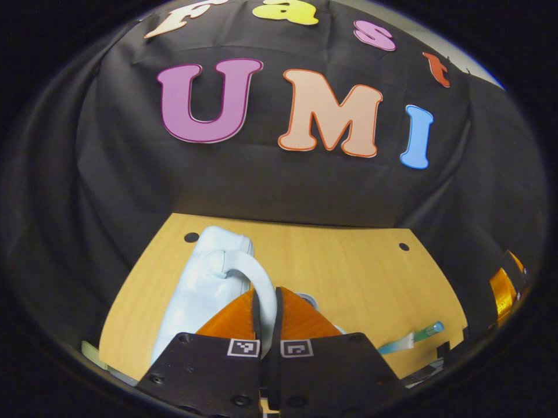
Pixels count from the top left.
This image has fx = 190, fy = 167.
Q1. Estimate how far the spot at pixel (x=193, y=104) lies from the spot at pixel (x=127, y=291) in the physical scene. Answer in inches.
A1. 24.2 in

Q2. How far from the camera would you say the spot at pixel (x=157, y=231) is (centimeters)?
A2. 74.2 cm

